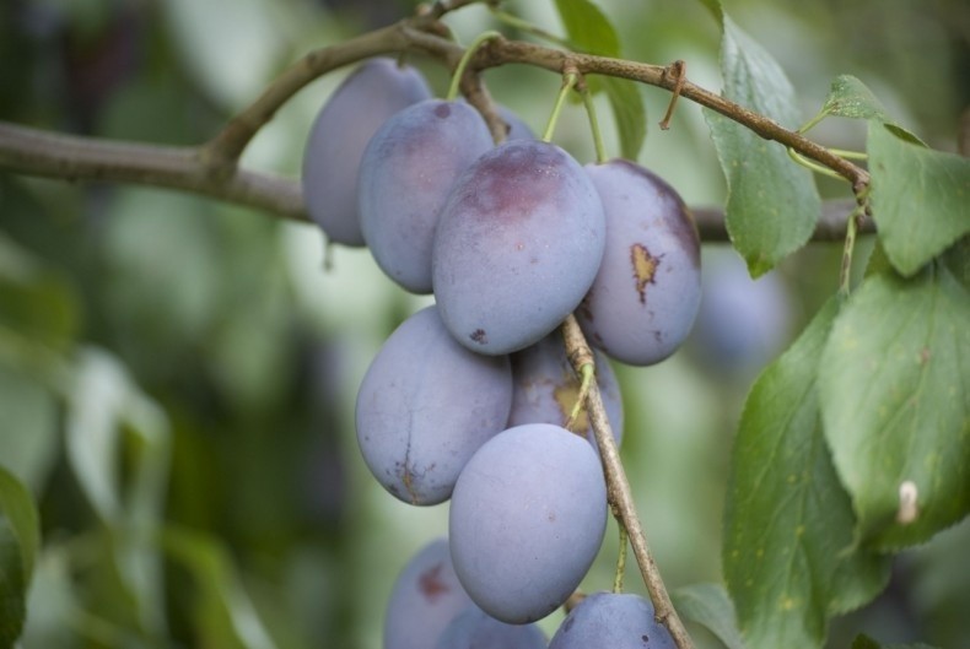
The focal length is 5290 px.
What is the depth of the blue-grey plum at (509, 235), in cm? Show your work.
Endpoints: (511, 140), (510, 354)
Actual size ≈ 4.3 cm
Apparent size = sqrt((511 - 510)^2 + (354 - 140)^2) = 214 px
Distance from the camera = focal length * actual size / apparent size = 5290 * 4.3 / 214 = 106.3 cm
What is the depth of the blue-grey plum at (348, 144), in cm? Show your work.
Endpoints: (408, 65), (329, 240)
Actual size ≈ 4.2 cm
Apparent size = sqrt((408 - 329)^2 + (240 - 65)^2) = 192 px
Distance from the camera = focal length * actual size / apparent size = 5290 * 4.2 / 192 = 115.7 cm
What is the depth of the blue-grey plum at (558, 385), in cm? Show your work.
Endpoints: (509, 417), (624, 417)
Actual size ≈ 2.4 cm
Apparent size = 624 - 509 = 115 px
Distance from the camera = focal length * actual size / apparent size = 5290 * 2.4 / 115 = 110.4 cm
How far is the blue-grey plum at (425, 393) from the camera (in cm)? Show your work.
Endpoints: (505, 357), (401, 501)
Actual size ≈ 3.6 cm
Apparent size = sqrt((505 - 401)^2 + (501 - 357)^2) = 178 px
Distance from the camera = focal length * actual size / apparent size = 5290 * 3.6 / 178 = 107.0 cm
